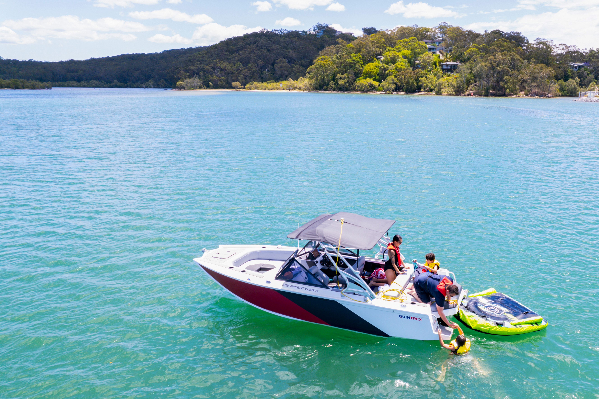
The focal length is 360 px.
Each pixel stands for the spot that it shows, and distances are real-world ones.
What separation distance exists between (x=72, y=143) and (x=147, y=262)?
2799cm

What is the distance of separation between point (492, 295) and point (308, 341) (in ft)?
16.7

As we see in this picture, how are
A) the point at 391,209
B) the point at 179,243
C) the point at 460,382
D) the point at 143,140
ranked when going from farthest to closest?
1. the point at 143,140
2. the point at 391,209
3. the point at 179,243
4. the point at 460,382

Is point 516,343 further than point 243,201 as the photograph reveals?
No

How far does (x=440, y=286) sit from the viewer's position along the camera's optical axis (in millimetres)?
8000

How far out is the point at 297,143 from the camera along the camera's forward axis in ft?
117

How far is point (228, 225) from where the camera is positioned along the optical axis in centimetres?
1548

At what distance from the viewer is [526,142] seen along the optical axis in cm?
3528

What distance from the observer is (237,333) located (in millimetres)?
9031

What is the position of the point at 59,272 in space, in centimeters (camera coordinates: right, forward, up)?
(-790, 1176, -240)

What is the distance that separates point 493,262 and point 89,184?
2121cm

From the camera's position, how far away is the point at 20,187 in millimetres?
20266

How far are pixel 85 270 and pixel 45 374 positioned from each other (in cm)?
473

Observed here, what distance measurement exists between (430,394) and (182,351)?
5.49 metres

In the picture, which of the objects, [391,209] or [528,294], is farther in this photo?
[391,209]

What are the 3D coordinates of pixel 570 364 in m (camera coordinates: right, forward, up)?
(5.95, 7.83, -3.61)

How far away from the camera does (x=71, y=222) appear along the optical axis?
51.5 feet

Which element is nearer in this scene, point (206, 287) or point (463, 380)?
point (463, 380)

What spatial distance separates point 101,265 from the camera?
1213 cm

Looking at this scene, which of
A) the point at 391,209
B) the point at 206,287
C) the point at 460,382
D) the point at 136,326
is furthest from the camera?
the point at 391,209

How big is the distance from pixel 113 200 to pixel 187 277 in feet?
30.3

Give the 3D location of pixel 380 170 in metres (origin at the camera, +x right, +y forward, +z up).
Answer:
(5.64, 24.78, 2.02)

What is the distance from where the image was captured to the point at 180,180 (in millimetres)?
22250
